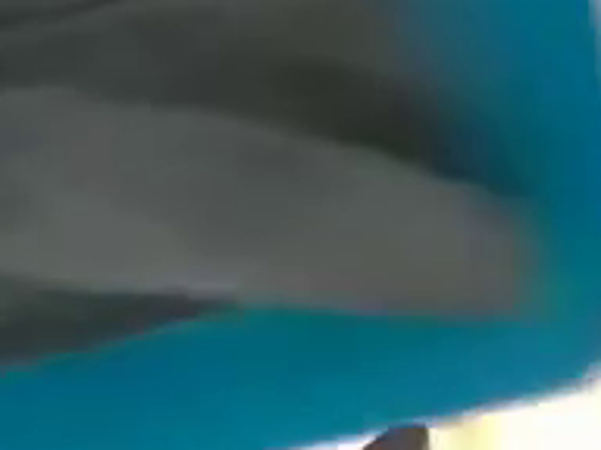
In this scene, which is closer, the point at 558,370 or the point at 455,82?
the point at 558,370

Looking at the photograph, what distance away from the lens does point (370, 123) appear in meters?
0.24

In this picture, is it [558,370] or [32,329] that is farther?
[32,329]

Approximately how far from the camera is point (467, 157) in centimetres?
23.8

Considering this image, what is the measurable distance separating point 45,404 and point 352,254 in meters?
0.07

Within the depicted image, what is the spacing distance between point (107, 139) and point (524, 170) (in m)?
0.09

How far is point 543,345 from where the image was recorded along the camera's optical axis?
19.9cm

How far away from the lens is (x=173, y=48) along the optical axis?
23.4cm

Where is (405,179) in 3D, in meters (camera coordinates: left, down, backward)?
(-0.025, -0.010, -0.235)

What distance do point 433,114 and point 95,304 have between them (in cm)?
8.8

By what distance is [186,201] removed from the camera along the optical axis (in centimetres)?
23.9

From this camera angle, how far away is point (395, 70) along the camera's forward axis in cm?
23.4

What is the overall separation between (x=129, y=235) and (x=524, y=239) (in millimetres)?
88

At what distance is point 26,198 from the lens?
0.24 metres

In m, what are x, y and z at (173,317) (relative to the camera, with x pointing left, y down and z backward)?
(0.026, 0.021, -0.236)

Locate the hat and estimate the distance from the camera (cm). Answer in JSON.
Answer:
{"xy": [10, 104], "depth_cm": 23.8}

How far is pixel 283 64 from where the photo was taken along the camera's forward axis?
0.769 ft
